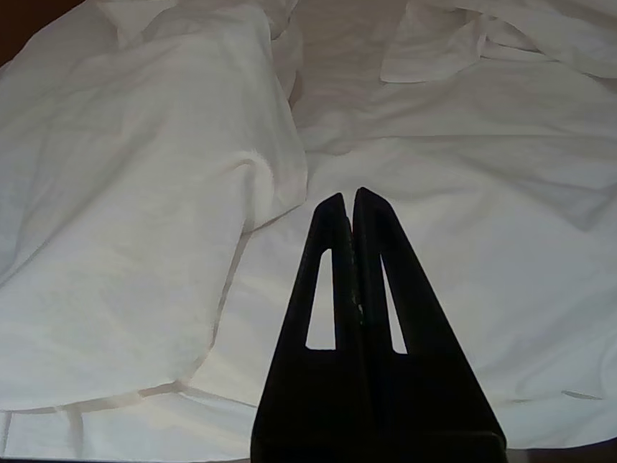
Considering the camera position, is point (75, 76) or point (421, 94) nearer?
point (75, 76)

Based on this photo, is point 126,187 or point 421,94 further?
point 421,94

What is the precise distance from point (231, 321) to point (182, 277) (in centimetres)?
5.7

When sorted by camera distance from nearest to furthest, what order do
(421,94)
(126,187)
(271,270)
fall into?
(126,187) < (271,270) < (421,94)

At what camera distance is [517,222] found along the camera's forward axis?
386 millimetres

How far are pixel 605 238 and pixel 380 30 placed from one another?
1.516ft

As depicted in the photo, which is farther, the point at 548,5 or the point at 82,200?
the point at 548,5

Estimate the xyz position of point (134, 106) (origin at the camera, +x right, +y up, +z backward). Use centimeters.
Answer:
(-13.2, 9.5, -35.5)

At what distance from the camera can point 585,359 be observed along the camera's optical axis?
0.346 metres

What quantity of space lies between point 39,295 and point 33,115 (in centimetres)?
20.1

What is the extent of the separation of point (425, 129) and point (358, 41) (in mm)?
261

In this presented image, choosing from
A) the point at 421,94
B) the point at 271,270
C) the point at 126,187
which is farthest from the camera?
the point at 421,94

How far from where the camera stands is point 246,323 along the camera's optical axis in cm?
38.9

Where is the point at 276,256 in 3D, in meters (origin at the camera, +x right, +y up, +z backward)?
(-0.027, -0.022, -0.410)

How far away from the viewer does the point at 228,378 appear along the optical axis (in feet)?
1.221

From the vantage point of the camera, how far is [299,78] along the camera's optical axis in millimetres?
585

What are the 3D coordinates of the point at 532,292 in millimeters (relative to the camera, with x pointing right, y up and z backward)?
(174, -48, -362)

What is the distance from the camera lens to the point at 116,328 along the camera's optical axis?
36.4cm

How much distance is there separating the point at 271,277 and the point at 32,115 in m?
0.288

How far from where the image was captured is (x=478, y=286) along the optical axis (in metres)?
0.377

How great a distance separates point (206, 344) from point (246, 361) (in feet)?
0.115

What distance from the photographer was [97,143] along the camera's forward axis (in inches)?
14.42

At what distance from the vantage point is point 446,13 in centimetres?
65.8
